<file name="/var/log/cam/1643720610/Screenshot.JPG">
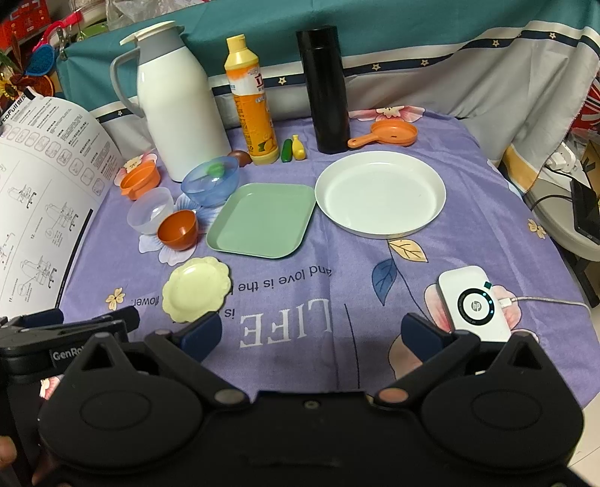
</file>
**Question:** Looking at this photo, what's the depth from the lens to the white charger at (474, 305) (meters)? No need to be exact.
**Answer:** Looking through the camera, the white charger at (474, 305) is about 0.25 m away.

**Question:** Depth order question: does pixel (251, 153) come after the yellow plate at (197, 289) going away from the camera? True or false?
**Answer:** true

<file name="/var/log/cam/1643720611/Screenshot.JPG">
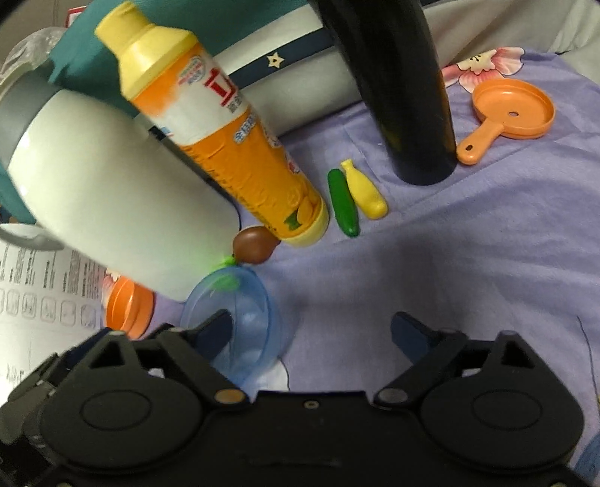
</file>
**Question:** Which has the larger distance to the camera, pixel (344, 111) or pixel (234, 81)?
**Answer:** Out of pixel (344, 111) and pixel (234, 81), the one further from the camera is pixel (344, 111).

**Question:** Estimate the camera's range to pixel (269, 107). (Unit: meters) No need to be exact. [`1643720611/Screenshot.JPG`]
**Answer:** The distance between the camera and pixel (269, 107) comes out to 0.27 m.

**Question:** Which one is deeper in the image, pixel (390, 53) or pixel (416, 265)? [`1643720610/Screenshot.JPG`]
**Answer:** Given pixel (416, 265) and pixel (390, 53), the farther one from the lens is pixel (390, 53).

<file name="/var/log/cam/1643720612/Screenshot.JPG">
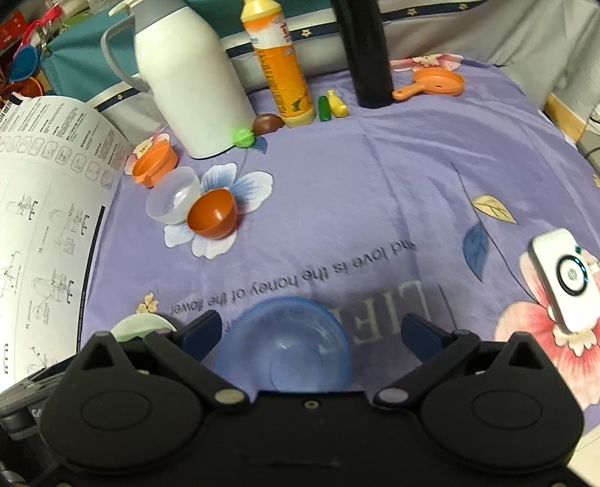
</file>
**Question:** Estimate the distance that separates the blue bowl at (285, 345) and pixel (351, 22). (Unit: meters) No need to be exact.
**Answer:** distance from the blue bowl at (285, 345) to pixel (351, 22) is roughly 0.41 m

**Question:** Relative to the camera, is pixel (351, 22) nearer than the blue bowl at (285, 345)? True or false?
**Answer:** false

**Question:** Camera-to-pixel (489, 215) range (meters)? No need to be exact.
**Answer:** The range from the camera to pixel (489, 215) is 0.25 m.

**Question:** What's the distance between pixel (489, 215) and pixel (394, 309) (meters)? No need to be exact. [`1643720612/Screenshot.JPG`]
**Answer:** Pixel (394, 309) lies at a distance from pixel (489, 215) of about 0.14 m.

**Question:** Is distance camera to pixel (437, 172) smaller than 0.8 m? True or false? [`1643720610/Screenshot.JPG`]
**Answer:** true

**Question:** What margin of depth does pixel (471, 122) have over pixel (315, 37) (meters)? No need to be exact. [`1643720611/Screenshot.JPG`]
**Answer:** The additional distance from the camera to pixel (471, 122), beyond pixel (315, 37), is 0.03 m.

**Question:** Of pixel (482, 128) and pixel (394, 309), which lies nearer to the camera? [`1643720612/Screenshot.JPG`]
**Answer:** Weighing pixel (482, 128) against pixel (394, 309) for camera distance, the nearer is pixel (394, 309).

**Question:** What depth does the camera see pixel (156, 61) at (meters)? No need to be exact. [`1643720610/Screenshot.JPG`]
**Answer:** Seen from the camera, pixel (156, 61) lies at a depth of 0.34 m.

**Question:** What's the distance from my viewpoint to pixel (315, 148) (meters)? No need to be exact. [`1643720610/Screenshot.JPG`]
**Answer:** The photo places pixel (315, 148) at a depth of 0.52 m.

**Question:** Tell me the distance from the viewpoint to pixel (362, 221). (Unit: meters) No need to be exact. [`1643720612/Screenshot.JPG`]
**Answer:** The distance from the camera to pixel (362, 221) is 0.29 m.

